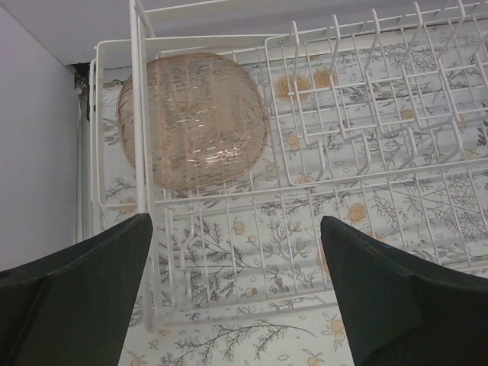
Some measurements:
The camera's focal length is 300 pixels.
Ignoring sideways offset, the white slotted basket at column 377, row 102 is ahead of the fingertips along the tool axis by 219 mm.
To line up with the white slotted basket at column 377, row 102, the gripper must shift right.
